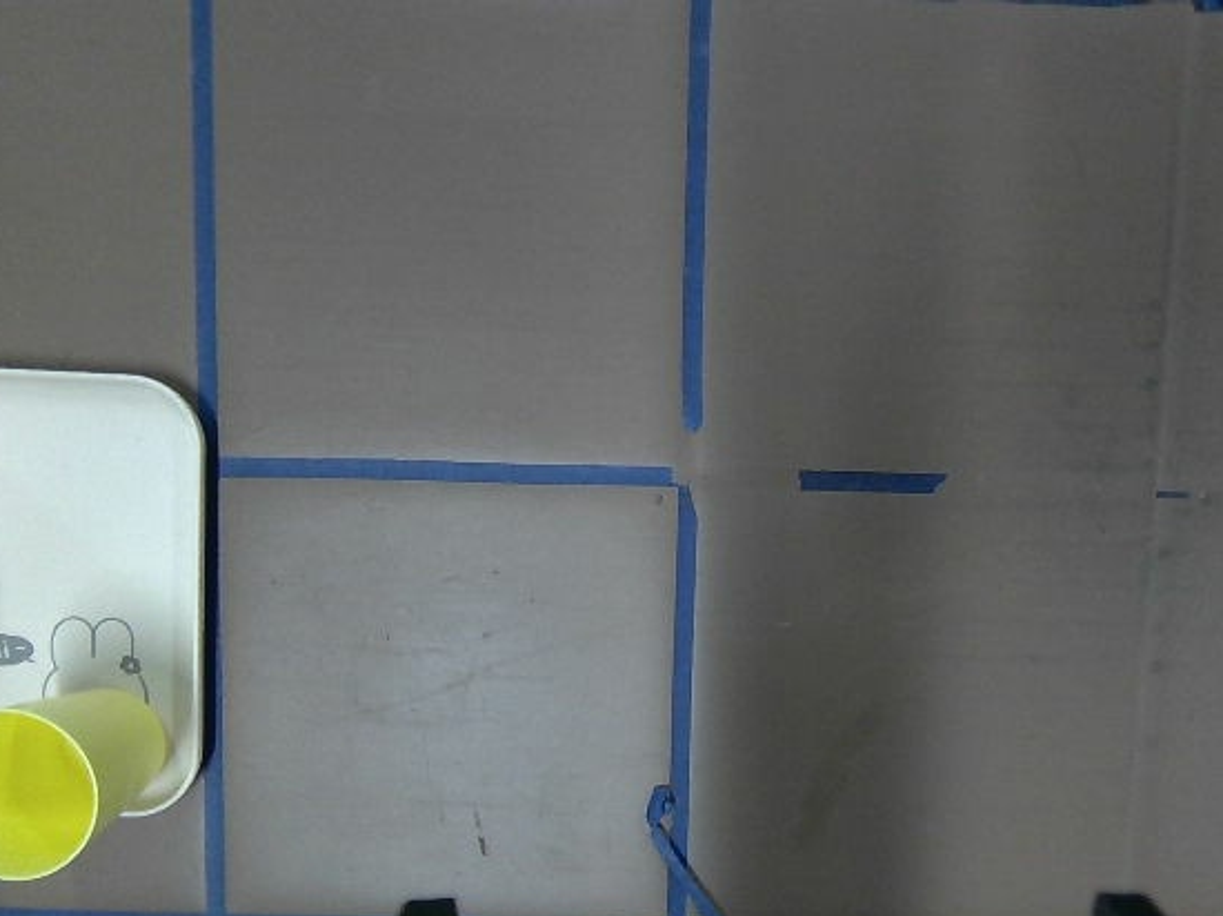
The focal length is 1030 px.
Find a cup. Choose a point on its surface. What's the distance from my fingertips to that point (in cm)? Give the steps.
Where the fingertips would meet: pixel (781, 907), depth ≈ 16.0 cm
Cup: pixel (41, 777), depth ≈ 49.5 cm
Ahead = object depth - fingertip depth = 49.5 - 16.0 = 33.5 cm
Right of the fingertips ≈ -33.3 cm
Down from the fingertips ≈ 6.0 cm
Straight-line distance = sqrt(ahead^2 + right^2 + down^2) = sqrt(33.5^2 + (-33.3)^2 + 6.0^2) = 47.6 cm
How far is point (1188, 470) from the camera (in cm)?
52.4
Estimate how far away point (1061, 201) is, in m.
0.510
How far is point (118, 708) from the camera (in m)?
0.495
